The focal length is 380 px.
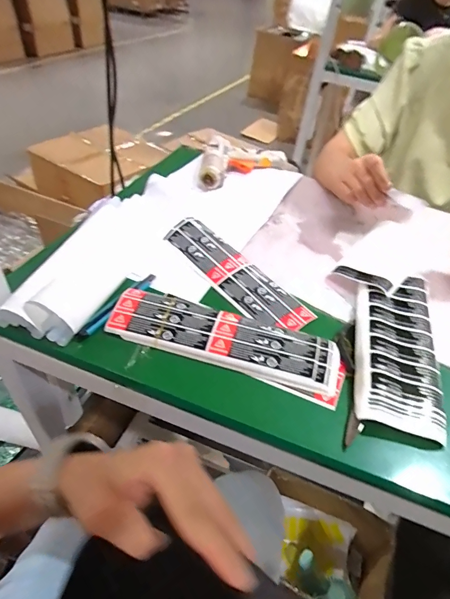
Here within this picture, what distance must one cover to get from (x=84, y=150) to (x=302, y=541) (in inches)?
82.47

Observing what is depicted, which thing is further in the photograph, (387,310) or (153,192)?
(153,192)

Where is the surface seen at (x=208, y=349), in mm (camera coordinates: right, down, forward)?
(-19, 58, 423)

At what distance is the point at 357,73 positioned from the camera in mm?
1720

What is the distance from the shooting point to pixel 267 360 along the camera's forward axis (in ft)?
1.366

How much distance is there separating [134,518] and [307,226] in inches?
21.83

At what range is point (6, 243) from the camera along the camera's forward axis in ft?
5.865

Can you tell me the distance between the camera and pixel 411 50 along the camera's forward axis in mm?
761

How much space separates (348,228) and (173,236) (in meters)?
0.308

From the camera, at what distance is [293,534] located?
95.1cm

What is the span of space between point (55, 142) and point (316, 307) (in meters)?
2.080

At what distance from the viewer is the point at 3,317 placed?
0.420 m

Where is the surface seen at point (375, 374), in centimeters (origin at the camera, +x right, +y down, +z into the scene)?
(16.3, 8.2, 40.3)

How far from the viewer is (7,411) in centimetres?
85.6

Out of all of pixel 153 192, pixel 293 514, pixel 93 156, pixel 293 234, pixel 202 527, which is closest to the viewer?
pixel 202 527

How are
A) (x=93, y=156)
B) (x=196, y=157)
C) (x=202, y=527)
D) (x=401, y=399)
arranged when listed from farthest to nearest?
(x=93, y=156)
(x=196, y=157)
(x=401, y=399)
(x=202, y=527)

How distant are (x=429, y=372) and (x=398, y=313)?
91 millimetres

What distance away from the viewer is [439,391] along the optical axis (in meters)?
0.404

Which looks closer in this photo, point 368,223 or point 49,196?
point 368,223

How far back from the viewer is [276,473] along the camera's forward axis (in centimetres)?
92.0

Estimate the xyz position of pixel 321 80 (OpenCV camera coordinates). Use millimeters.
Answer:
(421, -939, 1763)

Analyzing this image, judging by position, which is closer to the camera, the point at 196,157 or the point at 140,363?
the point at 140,363

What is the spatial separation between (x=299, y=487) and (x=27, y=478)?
82.5 cm
